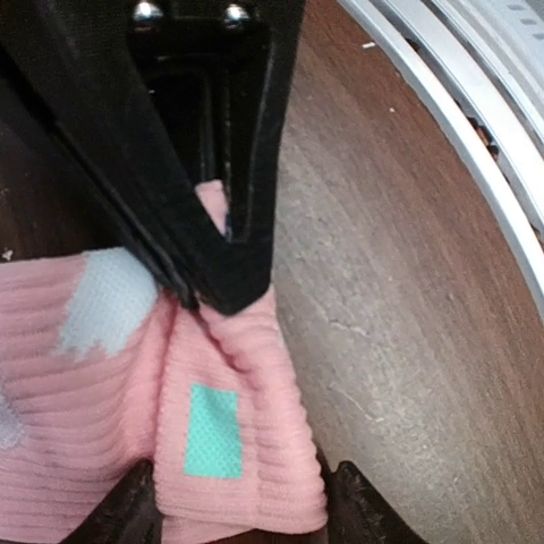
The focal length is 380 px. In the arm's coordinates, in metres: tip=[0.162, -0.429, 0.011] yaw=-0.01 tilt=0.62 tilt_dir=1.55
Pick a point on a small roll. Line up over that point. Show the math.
Small roll: pixel (231, 431)
Where the gripper would land: (245, 480)
Offset right in the picture ≈ -0.004 m
Offset up in the picture ≈ 0.016 m
Picture right, in the arm's axes = (cos(yaw), sin(yaw)) = (cos(-0.01), sin(-0.01)) = (1.000, -0.010)
Picture up, in the arm's axes = (-sin(yaw), cos(yaw)) = (0.010, 1.000)
Move = offset right × picture right + offset up × picture up = -0.004 × (1.000, -0.010) + 0.016 × (0.010, 1.000) = (-0.004, 0.016) m
Target = tip + move = (0.162, -0.429) + (-0.004, 0.016) = (0.158, -0.413) m
Distance to move = √((-0.004)² + 0.016²) = 0.016 m
Lined up before the move (within 0.02 m)? 0.016 < 0.02, so yes
